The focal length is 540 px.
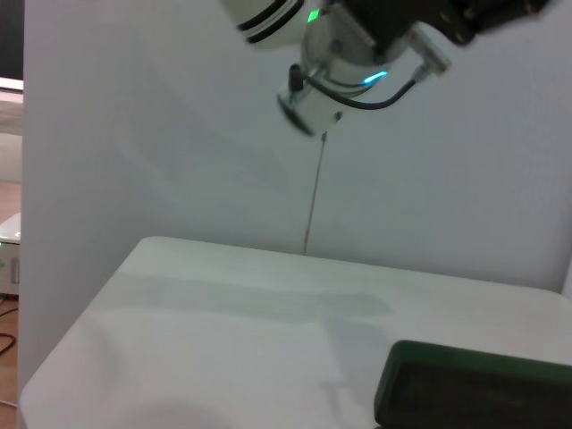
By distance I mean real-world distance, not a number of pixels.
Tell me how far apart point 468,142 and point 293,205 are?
241 millimetres

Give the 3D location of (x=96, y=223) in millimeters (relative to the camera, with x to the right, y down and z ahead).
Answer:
(-256, 9, 714)

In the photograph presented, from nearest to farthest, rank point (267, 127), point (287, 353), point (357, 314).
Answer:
point (287, 353) < point (357, 314) < point (267, 127)

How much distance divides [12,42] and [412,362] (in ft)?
17.661

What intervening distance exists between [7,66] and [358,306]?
205.63 inches

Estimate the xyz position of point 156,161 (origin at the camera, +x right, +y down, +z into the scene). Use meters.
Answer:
(-0.173, -0.071, 0.692)

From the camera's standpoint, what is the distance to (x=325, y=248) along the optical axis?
739 millimetres

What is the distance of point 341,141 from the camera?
2.278ft

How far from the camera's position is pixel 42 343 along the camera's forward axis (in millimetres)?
768

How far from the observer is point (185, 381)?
40.5cm

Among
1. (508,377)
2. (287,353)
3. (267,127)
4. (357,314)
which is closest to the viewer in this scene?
(508,377)

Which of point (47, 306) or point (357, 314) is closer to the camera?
point (357, 314)

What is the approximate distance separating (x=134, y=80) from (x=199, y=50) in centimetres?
8.8

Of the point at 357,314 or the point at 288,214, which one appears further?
the point at 288,214

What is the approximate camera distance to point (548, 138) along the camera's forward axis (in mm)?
707

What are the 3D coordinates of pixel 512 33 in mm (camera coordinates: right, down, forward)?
(267, -223, 663)

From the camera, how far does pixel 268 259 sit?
686 mm

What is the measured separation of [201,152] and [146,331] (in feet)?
0.947

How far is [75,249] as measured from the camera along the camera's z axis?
725 millimetres

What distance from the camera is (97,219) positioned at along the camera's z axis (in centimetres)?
71.3

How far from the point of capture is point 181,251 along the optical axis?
2.166 feet

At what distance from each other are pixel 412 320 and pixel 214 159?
1.034ft
